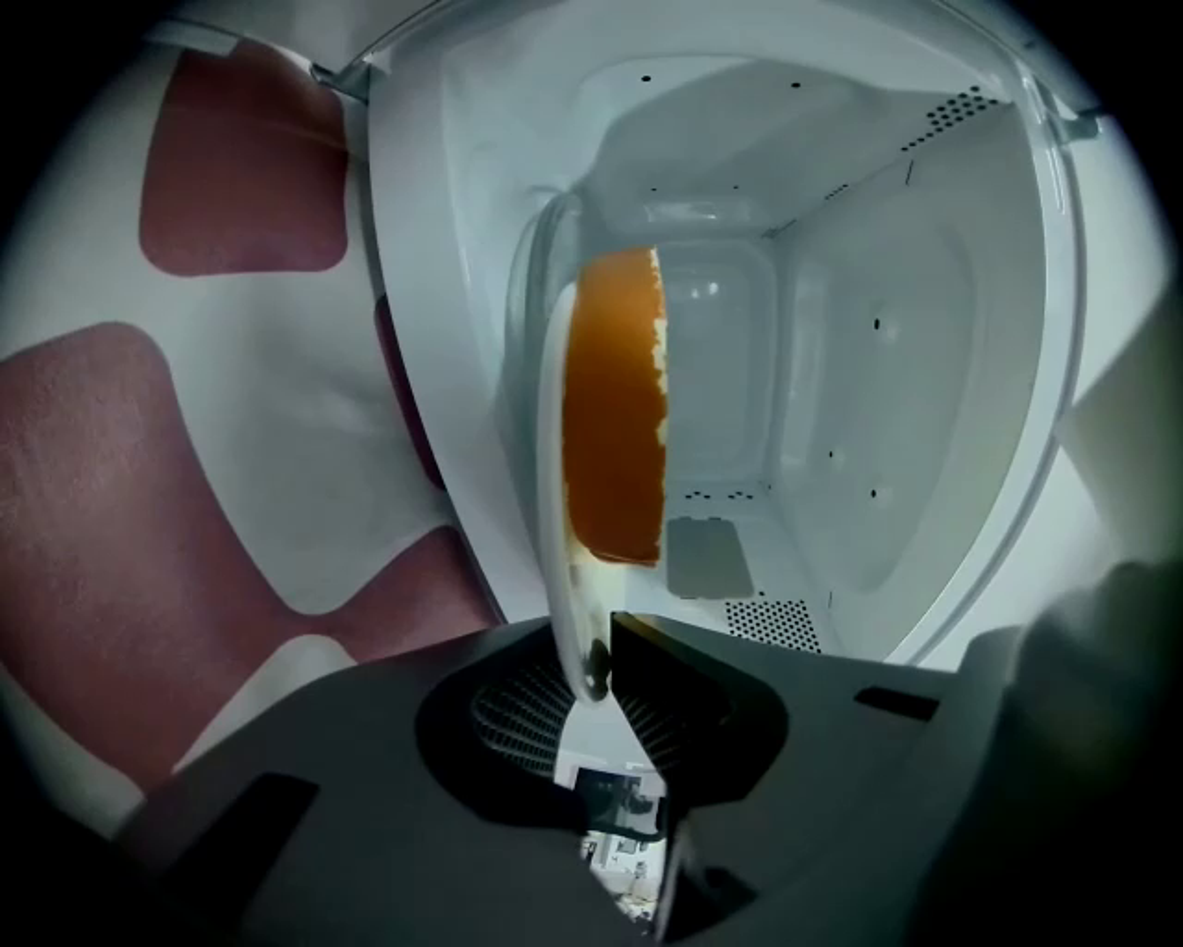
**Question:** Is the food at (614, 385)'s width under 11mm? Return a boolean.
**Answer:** False

